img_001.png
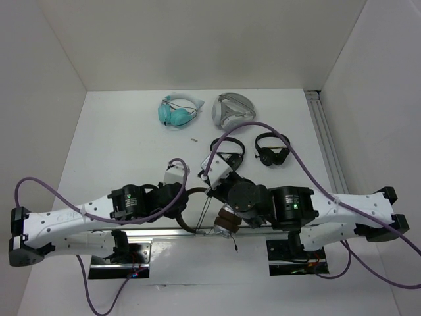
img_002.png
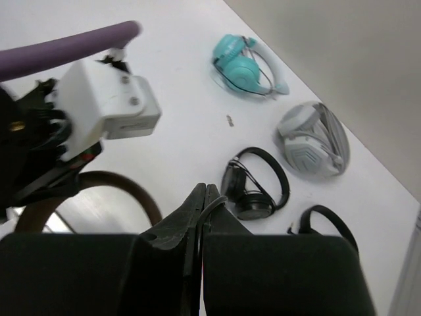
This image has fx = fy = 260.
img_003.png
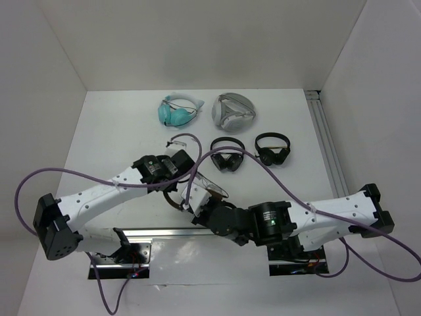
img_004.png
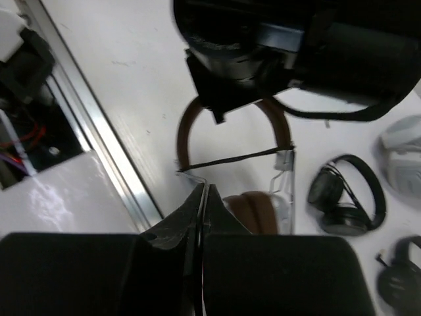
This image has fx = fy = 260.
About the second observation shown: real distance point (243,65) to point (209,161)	24 cm
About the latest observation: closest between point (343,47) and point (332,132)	point (343,47)
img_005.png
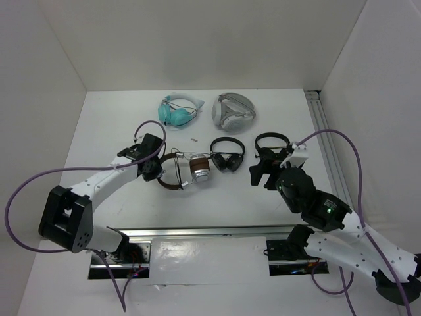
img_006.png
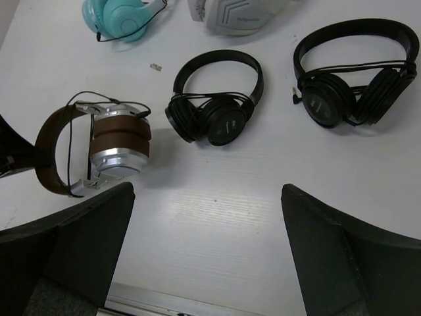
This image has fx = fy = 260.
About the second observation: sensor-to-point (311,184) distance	62 cm
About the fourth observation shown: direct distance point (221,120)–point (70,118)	29 cm
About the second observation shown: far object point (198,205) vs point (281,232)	point (281,232)
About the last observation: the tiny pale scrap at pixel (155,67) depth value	50 cm
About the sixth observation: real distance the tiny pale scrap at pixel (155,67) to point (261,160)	28 cm
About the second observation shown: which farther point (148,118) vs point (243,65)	point (243,65)
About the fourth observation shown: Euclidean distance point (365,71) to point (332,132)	45 cm
